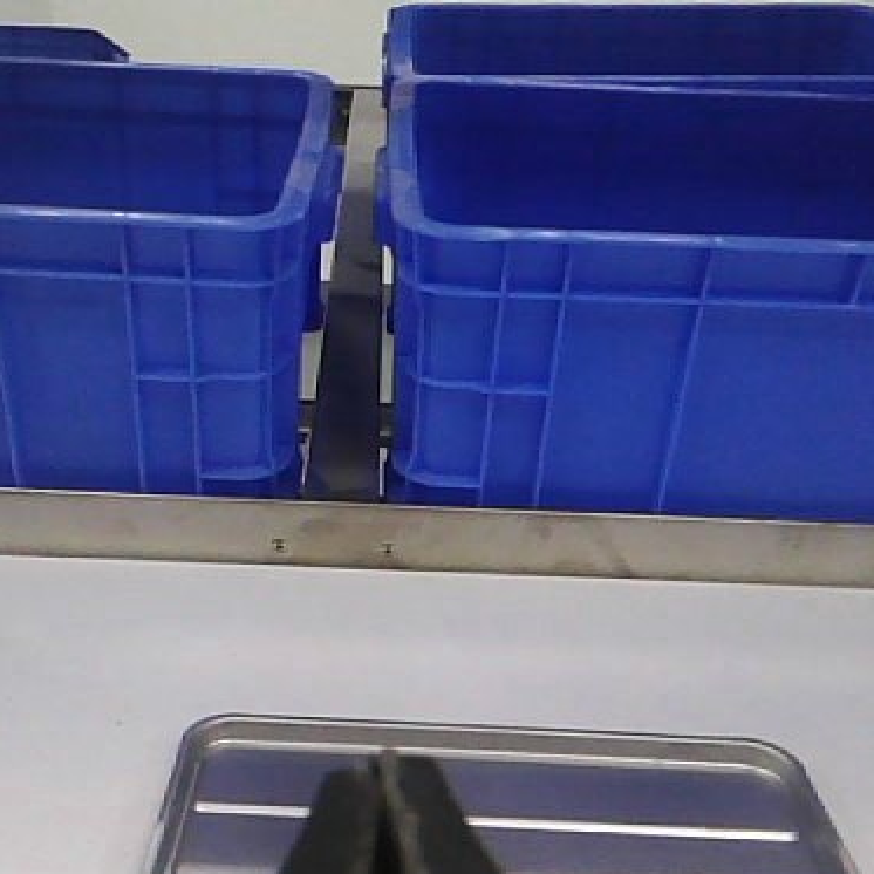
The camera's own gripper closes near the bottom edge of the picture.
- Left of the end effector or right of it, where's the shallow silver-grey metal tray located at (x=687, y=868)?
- Right
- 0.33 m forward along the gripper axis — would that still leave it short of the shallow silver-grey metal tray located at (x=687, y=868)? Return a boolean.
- False
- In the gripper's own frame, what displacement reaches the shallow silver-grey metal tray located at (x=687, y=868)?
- Right by 0.107 m / down by 0.174 m / forward by 0.233 m
